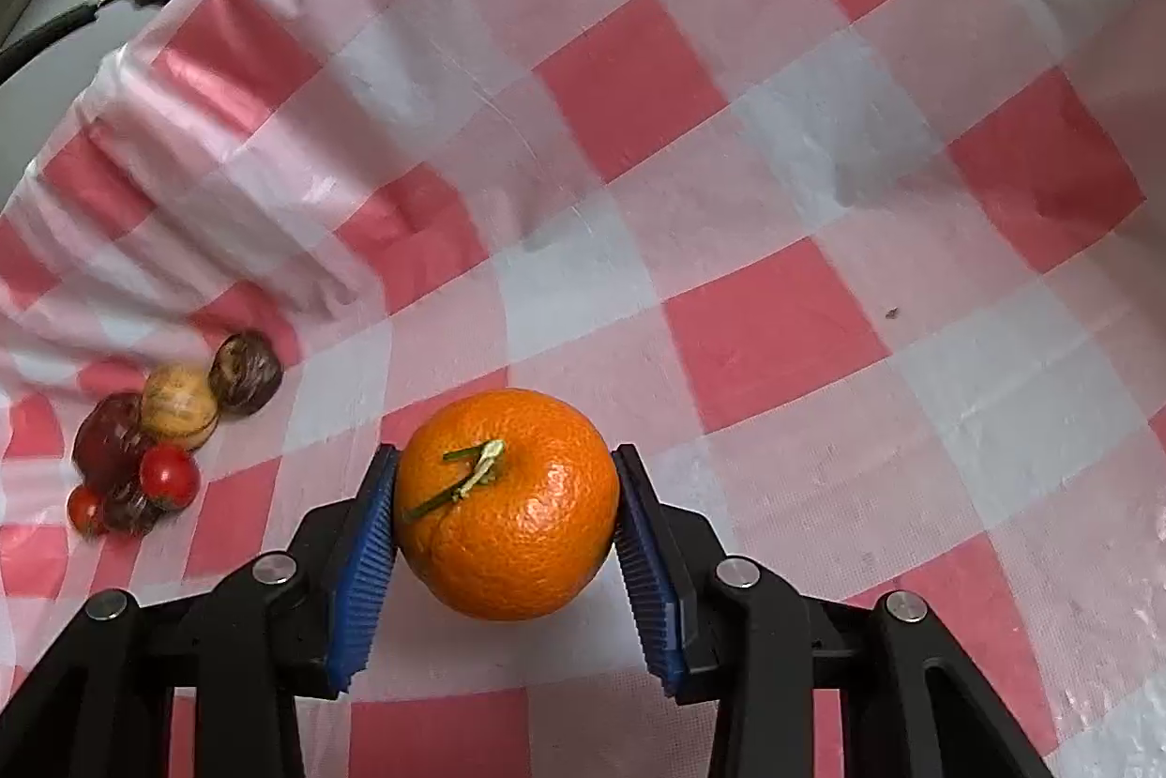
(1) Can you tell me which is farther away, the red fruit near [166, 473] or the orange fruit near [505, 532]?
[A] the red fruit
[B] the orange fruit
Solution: [A]
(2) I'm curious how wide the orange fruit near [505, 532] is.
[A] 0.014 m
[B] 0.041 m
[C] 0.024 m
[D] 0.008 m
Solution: [B]
